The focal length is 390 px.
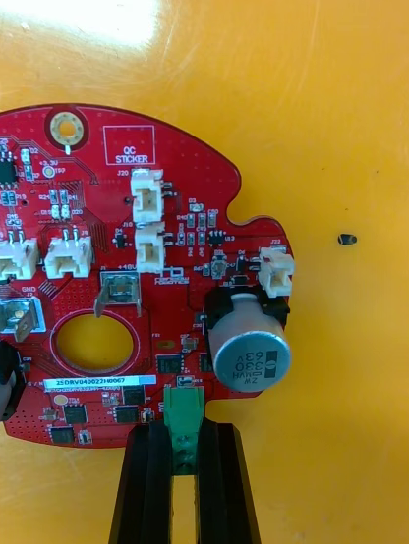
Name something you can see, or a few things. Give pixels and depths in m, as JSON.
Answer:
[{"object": "round red circuit board", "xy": [107, 244], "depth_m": 0.078}]

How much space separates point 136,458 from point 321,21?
10.5 cm

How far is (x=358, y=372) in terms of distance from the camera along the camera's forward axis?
113mm

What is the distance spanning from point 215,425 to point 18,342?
0.052m

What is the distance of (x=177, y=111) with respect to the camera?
84 mm

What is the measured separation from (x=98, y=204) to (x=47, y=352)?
39 millimetres

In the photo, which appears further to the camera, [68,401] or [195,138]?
[68,401]

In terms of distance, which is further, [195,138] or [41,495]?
[41,495]

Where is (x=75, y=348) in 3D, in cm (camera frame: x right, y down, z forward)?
(-3.1, 1.8, 9.3)

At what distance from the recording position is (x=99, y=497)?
0.119 meters

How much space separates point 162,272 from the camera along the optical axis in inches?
3.26

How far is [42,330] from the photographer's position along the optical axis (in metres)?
0.086

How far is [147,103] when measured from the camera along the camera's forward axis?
0.082 meters

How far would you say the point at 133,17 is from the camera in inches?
3.00

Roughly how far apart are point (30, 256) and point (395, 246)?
0.287 feet

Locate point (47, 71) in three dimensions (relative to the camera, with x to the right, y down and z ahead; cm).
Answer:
(-3.3, -4.3, 7.8)

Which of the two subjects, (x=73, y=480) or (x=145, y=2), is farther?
(x=73, y=480)

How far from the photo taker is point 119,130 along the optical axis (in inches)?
2.71
